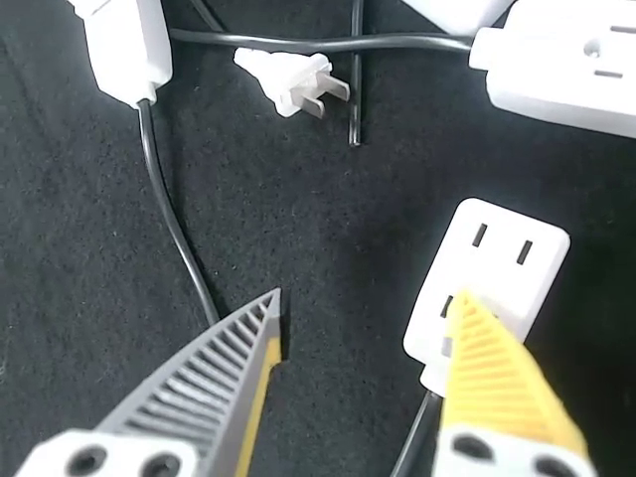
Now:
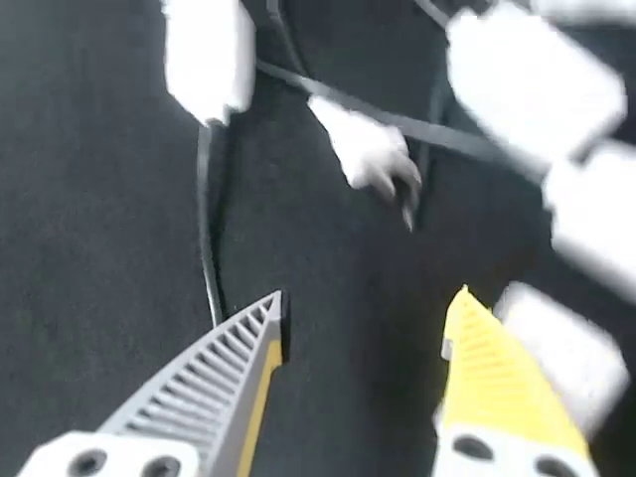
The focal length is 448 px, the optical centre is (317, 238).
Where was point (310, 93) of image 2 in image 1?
[231, 47]
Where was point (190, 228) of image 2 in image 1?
[155, 213]
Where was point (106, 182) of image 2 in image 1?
[72, 192]
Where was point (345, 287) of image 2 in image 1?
[308, 227]
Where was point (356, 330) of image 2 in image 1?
[328, 265]
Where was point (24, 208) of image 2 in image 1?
[12, 238]
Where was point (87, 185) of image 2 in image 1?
[58, 200]
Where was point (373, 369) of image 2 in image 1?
[352, 297]
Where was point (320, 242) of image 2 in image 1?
[275, 191]
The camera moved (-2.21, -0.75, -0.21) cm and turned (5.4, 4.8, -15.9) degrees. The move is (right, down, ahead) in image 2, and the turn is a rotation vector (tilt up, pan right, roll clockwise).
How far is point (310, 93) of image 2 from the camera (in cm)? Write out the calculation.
Match in image 1: (231, 47)
Lens distortion: small
Without the rotation = (231, 47) rotated by (-5.4, -4.8, 15.9) degrees = (245, 72)
Parallax in x = 245 - 310 = -65 px
Pixels from centre = 245 - 317 = -72 px
Depth = (focal length * move right - pixels from centre * move ahead) / parallax = (448 * (-2.21) - (-72) * (-0.21)) / (-65) = (-990.08 - 15.12) / (-65) = -1005.2 / (-65) = 15.5 cm
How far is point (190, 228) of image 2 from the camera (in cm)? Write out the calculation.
Match in image 1: (155, 213)
Lens distortion: small
Without the rotation = (155, 213) rotated by (-5.4, -4.8, 15.9) degrees = (120, 205)
Parallax in x = 120 - 190 = -70 px
Pixels from centre = 120 - 317 = -197 px
Depth = (focal length * move right - pixels from centre * move ahead) / parallax = (448 * (-2.21) - (-197) * (-0.21)) / (-70) = (-990.08 - 41.37) / (-70) = -1031.45 / (-70) = 14.7 cm
